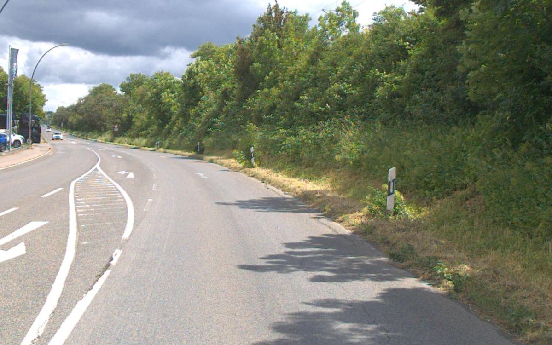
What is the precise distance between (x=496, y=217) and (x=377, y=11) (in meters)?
19.1

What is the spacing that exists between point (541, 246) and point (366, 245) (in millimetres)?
2607

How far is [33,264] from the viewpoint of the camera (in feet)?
28.6

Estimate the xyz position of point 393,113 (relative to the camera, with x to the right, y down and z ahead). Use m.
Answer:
(3.51, -1.68, 22.33)

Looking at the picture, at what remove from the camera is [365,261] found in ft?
31.3

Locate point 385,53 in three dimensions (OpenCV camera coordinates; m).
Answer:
(3.75, -3.92, 25.69)

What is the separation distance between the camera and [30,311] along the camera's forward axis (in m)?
6.39

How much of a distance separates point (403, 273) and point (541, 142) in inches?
166

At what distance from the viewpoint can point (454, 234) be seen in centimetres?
1098

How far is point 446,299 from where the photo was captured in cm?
756

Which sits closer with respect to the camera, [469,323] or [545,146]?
[469,323]

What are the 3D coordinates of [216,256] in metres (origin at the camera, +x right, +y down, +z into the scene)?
(-0.77, 1.04, 9.61)

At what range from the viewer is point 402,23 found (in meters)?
28.4

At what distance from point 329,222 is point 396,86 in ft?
26.1

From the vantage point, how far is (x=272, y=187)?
23.6m

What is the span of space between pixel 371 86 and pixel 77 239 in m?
17.3

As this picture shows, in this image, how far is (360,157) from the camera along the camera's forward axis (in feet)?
68.8

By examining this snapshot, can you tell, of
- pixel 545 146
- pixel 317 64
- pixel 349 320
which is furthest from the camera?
pixel 317 64

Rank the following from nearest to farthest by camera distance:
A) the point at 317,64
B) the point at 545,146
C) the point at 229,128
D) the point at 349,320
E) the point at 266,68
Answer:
the point at 349,320 < the point at 545,146 < the point at 317,64 < the point at 266,68 < the point at 229,128

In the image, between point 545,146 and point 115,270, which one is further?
point 545,146

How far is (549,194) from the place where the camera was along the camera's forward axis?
1027 cm

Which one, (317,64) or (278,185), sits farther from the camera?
(317,64)

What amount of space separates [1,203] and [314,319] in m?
12.4
